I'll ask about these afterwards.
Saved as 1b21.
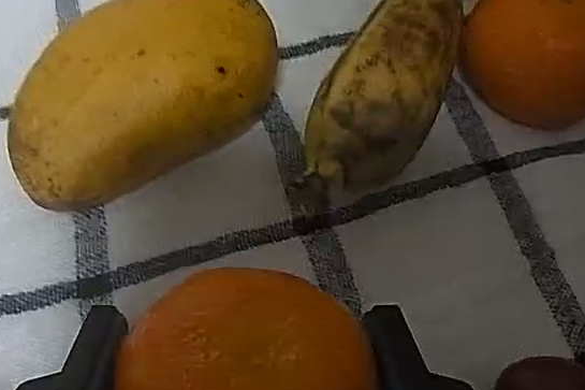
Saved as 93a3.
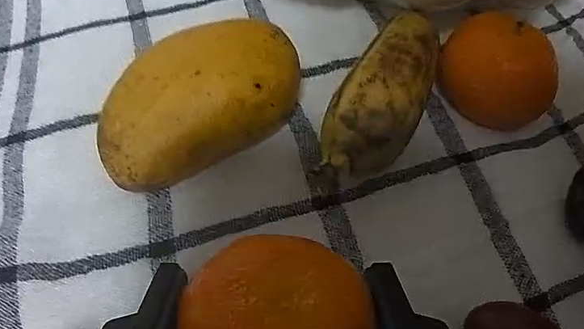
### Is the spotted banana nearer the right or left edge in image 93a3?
right

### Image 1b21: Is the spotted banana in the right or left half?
right

